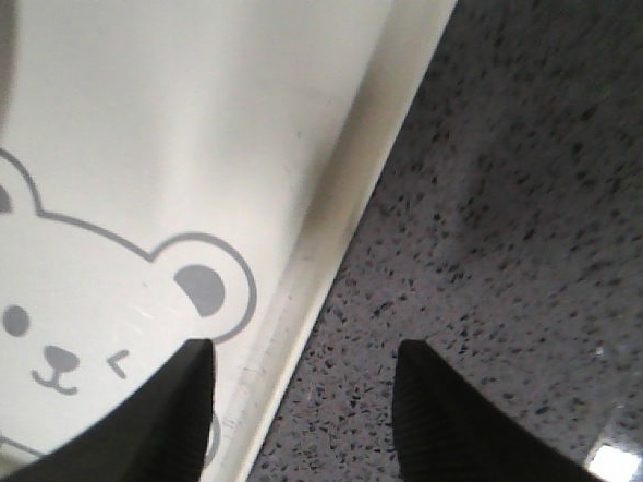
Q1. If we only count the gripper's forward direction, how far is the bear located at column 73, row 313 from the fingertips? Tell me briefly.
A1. 4.5 centimeters ahead.

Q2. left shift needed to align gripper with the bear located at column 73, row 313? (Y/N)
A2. Y

